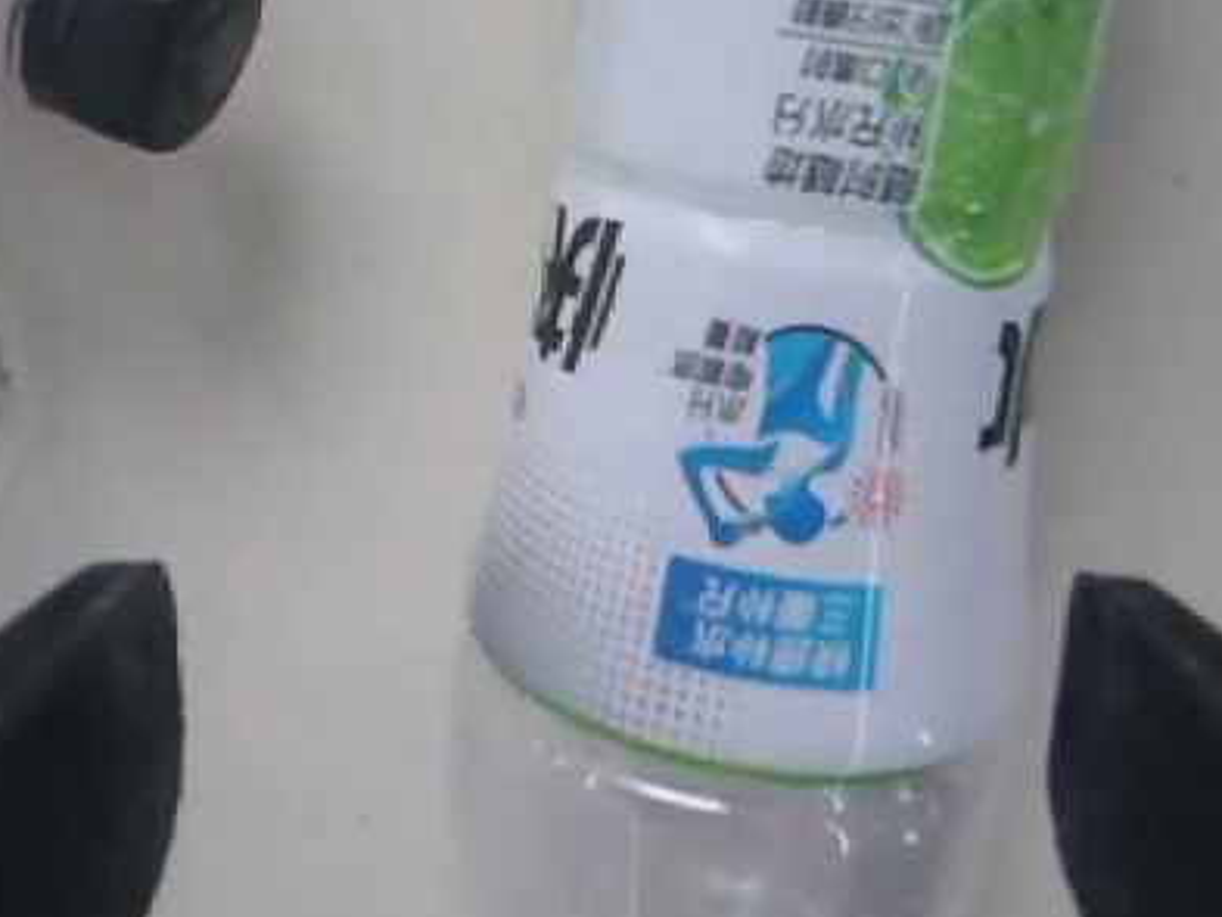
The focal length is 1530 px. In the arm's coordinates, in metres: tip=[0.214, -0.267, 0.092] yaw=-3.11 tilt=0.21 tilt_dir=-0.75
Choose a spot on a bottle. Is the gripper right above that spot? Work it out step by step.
Bottle: pixel (828, 216)
Spot straight below the gripper: (696, 487)
Gap right in the image ≈ 0.013 m
Gap up in the image ≈ 0.030 m
Image right, in the arm's axes = (cos(yaw), sin(yaw)) = (cos(-3.11), sin(-3.11)) = (-1.000, -0.032)
Image up, in the arm's axes = (-sin(yaw), cos(yaw)) = (0.032, -1.000)
Move = gap right × image right + gap up × image up = 0.013 × (-1.000, -0.032) + 0.030 × (0.032, -1.000) = (-0.012, -0.030) m
Goal = tip + move = (0.214, -0.267) + (-0.012, -0.030) = (0.202, -0.297) m
Length of the move = √((-0.012)² + (-0.030)²) = 0.032 m
Lined up (within 0.02 m)? 0.032 ≥ 0.02, so no
